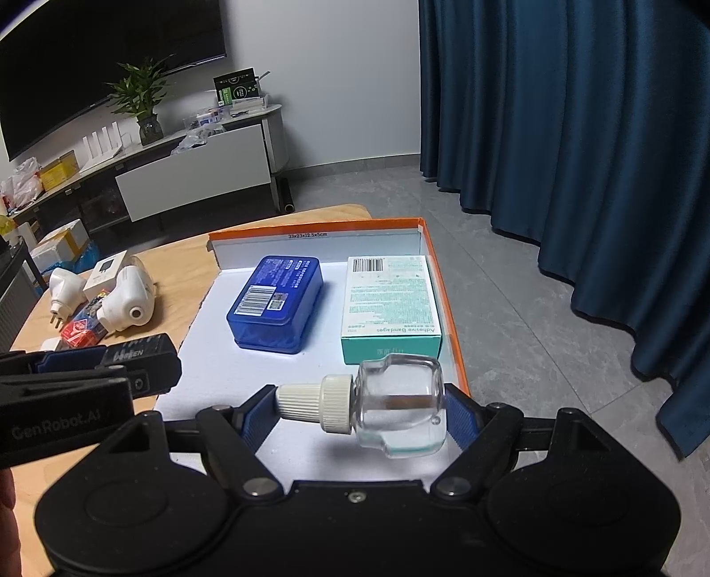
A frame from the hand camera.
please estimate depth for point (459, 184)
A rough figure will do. 130 cm
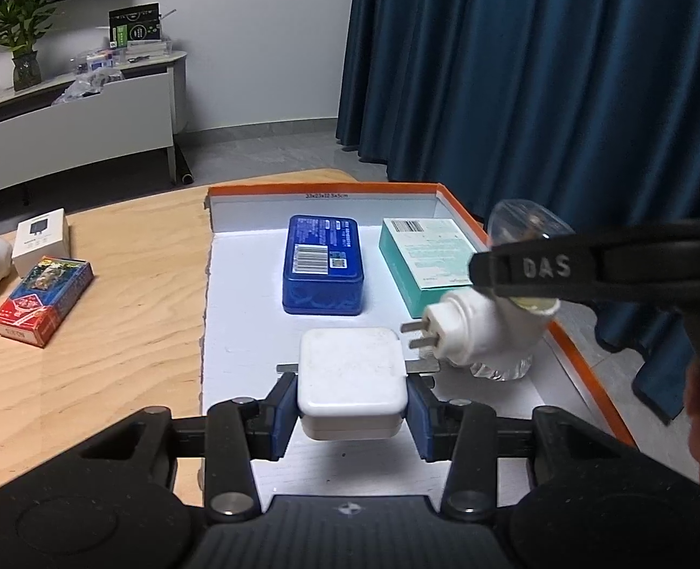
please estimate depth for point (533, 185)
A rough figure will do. 96 cm
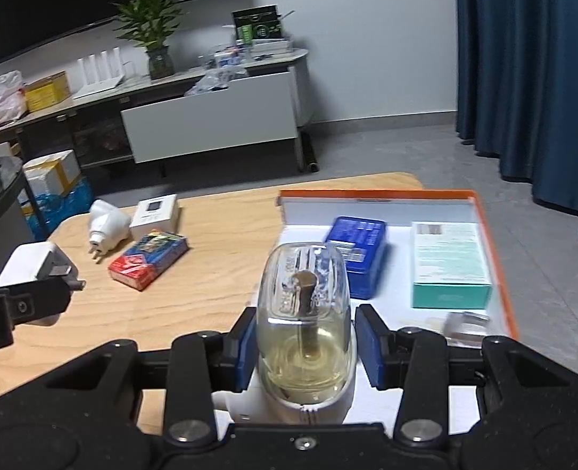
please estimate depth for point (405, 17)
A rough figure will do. 146 cm
